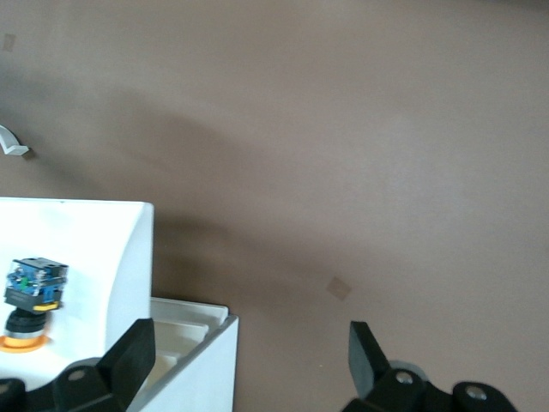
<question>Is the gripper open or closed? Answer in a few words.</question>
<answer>It is open</answer>
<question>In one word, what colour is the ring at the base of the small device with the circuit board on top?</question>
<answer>Orange</answer>
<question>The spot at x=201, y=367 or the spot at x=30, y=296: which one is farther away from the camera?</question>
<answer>spot at x=201, y=367</answer>
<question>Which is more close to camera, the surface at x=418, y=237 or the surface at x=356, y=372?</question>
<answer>surface at x=356, y=372</answer>
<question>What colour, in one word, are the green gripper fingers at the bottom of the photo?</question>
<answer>Black</answer>
